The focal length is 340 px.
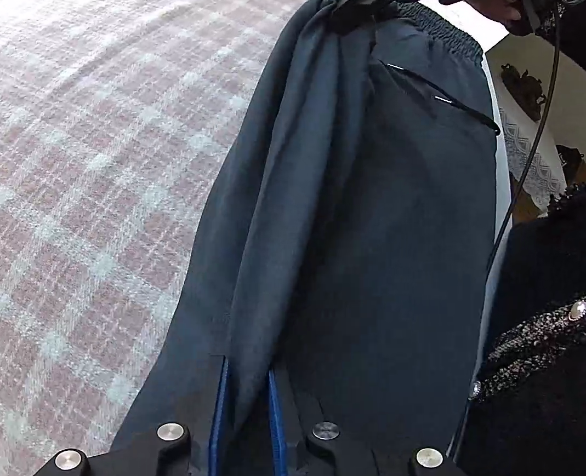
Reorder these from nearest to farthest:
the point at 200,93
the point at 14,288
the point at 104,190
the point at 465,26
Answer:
the point at 14,288, the point at 104,190, the point at 200,93, the point at 465,26

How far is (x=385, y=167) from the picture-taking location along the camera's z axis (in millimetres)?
243

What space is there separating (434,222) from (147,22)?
304 mm

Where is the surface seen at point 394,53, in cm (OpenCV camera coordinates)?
(12.0, -20.9, 32.8)

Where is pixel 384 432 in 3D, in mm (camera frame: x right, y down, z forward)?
(59, 113, 173)

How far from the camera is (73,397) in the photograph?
13.4cm

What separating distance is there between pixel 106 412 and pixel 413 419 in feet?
0.598

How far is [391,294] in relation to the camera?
205 mm

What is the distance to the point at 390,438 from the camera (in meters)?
0.172

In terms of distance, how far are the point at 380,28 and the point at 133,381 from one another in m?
0.442

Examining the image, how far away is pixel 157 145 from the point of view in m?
0.206

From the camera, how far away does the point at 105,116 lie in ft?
0.653

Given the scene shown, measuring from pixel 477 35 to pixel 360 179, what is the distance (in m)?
0.859

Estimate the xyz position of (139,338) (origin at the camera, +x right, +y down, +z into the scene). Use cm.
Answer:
(-8.1, 5.3, 16.1)

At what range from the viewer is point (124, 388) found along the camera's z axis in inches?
5.82

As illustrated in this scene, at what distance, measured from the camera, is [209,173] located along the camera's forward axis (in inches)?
8.38

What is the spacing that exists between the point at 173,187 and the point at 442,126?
0.821 feet

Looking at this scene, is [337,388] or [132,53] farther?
[132,53]

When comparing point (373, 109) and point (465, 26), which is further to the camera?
point (465, 26)

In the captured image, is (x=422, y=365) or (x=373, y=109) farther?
(x=373, y=109)

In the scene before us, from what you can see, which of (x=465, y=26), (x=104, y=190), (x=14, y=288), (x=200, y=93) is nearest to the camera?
(x=14, y=288)

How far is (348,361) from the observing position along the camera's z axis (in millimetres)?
180

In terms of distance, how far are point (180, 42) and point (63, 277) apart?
0.221 metres
